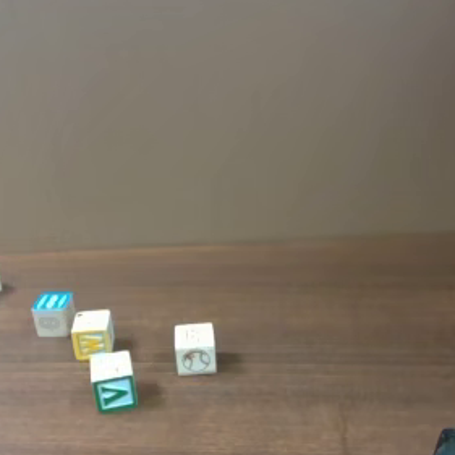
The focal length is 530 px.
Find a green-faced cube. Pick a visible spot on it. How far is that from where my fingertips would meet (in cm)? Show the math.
Where the fingertips would meet: at (176, 453), depth ≈ 9.5 cm
Green-faced cube: at (112, 381), depth ≈ 36.9 cm
Ahead = object depth − fingertip depth = 36.9 − 9.5 = 27.4 cm
Right of the fingertips ≈ -4.6 cm
Down from the fingertips ≈ 5.0 cm
Distance = √(ahead² + right² + down²) = √(27.4² + (-4.6)² + 5.0²) = 28.2 cm
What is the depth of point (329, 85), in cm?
54.1
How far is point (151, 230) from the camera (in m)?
0.632
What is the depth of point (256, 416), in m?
0.358
